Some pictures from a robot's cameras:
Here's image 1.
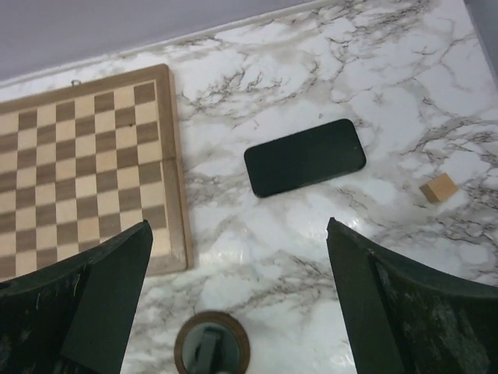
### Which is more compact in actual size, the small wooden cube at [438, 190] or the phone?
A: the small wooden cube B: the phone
A

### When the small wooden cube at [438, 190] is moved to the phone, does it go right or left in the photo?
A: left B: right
A

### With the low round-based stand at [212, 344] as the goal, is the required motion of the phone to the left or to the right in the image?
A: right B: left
B

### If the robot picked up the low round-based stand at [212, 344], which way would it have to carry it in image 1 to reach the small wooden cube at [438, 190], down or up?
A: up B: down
A

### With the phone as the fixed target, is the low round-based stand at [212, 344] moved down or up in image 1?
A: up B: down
A

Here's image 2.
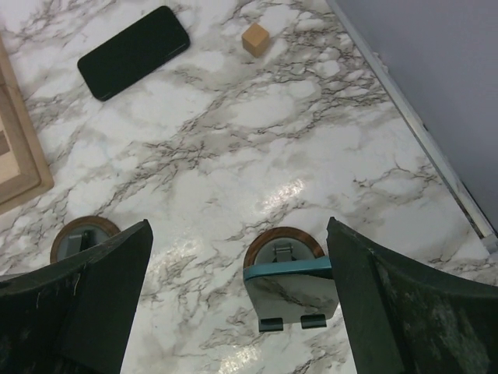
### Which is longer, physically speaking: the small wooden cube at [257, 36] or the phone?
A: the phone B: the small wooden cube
A

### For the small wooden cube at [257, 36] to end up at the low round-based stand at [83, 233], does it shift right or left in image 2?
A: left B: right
A

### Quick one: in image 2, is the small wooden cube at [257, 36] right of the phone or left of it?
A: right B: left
A

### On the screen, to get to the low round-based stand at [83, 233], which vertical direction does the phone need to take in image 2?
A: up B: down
B

